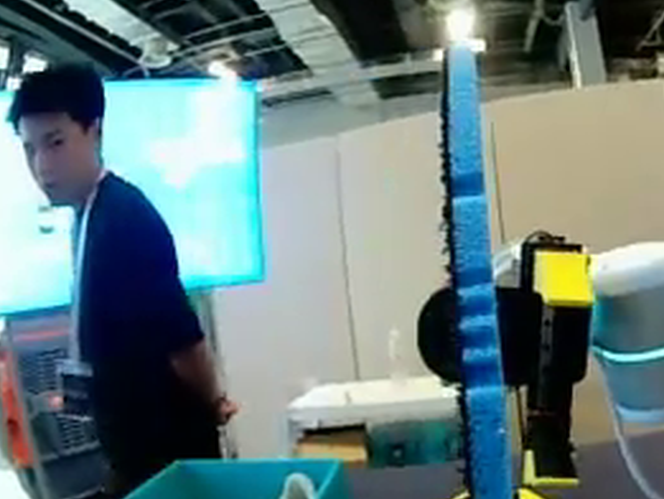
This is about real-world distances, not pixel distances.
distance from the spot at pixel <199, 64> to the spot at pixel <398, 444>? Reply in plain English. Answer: A straight line from the spot at pixel <199, 64> to the spot at pixel <398, 444> would be 22.7 feet long.
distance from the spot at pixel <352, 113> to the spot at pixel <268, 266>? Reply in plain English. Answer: A straight line from the spot at pixel <352, 113> to the spot at pixel <268, 266> would be 18.6 feet long.
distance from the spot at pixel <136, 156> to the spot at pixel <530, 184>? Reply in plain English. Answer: A straight line from the spot at pixel <136, 156> to the spot at pixel <530, 184> would be 5.1 feet long.
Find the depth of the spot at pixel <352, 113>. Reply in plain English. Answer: The camera sees the spot at pixel <352, 113> at a depth of 26.2 feet.
